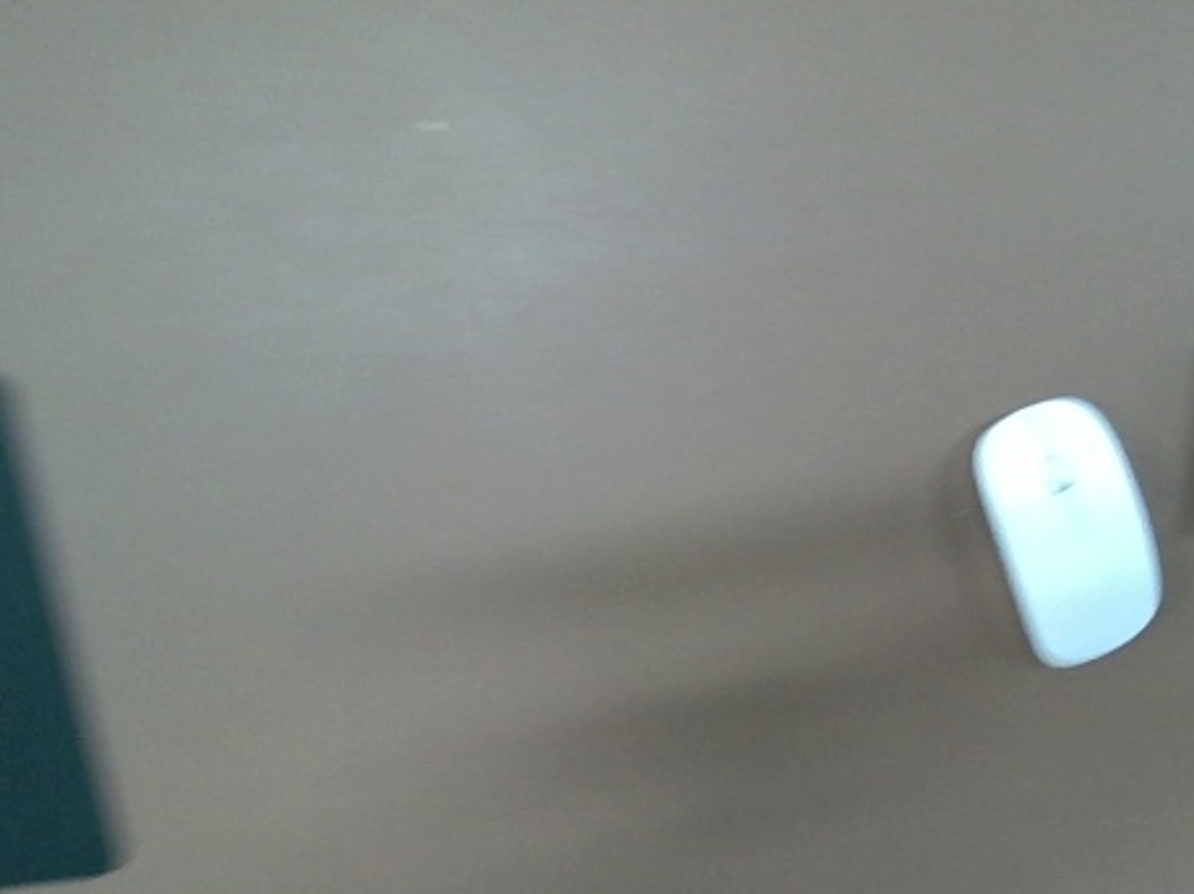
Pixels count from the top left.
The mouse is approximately 6.3 cm in width.
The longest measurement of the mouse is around 11.0 cm.
